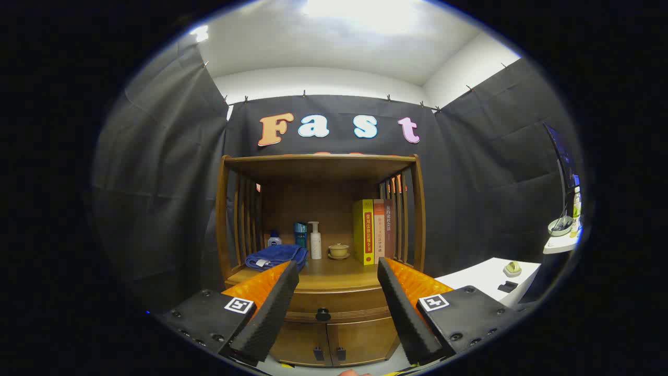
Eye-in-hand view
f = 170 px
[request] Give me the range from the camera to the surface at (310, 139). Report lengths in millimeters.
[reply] 1366 millimeters
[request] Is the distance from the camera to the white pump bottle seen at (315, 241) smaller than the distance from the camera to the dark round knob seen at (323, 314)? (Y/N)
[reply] N
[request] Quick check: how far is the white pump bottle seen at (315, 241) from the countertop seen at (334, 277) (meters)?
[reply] 0.257 meters
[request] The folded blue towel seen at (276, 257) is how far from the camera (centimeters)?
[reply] 52.8 centimeters
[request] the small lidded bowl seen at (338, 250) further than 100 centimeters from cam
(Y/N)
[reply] N
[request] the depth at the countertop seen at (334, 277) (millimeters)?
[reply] 493 millimeters
